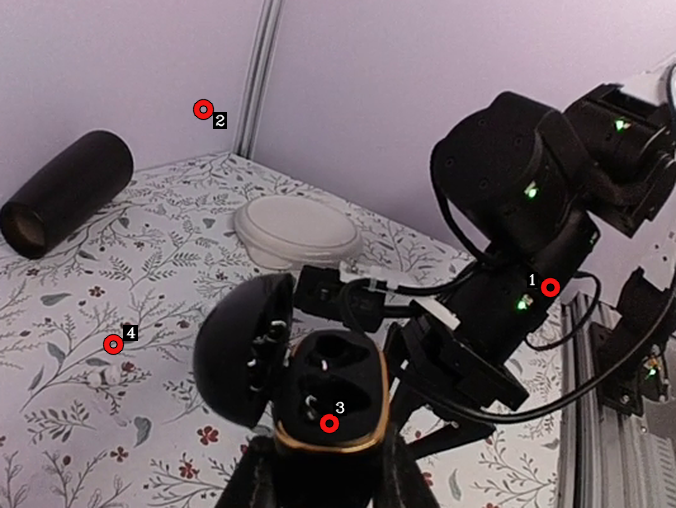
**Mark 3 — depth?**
About 0.076 m.

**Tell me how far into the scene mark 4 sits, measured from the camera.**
That's 0.340 m.

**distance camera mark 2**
0.752 m or so.

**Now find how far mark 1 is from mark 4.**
0.345 m or so.

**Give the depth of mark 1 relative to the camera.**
0.235 m, roughly.

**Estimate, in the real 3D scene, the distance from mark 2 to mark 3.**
The distance is about 0.780 m.

